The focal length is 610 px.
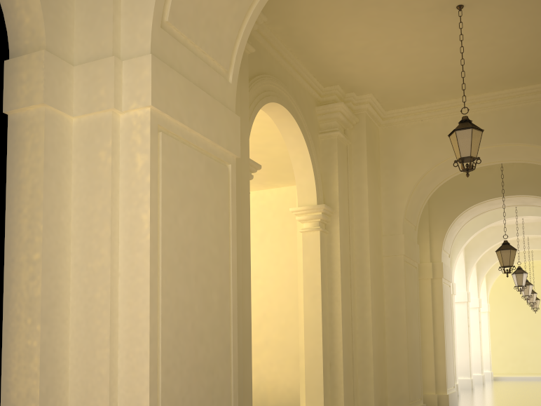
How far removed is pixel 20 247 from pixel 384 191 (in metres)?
9.26

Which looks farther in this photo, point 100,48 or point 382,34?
point 382,34

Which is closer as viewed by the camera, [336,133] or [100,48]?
[100,48]

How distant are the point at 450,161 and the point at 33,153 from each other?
9.71 m

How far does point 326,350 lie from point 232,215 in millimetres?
5503

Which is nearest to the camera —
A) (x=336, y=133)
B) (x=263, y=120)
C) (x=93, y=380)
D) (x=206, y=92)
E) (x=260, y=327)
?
(x=93, y=380)

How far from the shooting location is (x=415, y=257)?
1339cm

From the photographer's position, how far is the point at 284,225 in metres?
18.9

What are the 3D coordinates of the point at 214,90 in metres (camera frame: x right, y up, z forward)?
(-0.53, 1.05, 6.09)

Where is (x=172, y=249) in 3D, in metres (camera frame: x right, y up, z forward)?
(-0.81, -0.38, 5.09)

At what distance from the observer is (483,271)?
1114 inches

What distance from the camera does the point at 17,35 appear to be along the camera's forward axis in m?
5.29

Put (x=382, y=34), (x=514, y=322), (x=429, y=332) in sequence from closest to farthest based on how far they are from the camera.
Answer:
(x=382, y=34) < (x=429, y=332) < (x=514, y=322)

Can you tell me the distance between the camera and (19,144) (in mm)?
5077

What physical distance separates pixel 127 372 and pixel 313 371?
6.47 metres

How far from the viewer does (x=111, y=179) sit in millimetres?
4989

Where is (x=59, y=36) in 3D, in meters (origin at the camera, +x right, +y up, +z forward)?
(-1.71, 1.32, 5.30)

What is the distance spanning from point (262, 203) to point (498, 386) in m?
13.9

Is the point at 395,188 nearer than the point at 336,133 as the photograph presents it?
No

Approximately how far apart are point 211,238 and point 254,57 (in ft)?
15.4

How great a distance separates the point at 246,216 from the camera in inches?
316

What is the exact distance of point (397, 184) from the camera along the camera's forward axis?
42.4 feet

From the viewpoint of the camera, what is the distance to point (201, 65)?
590 cm
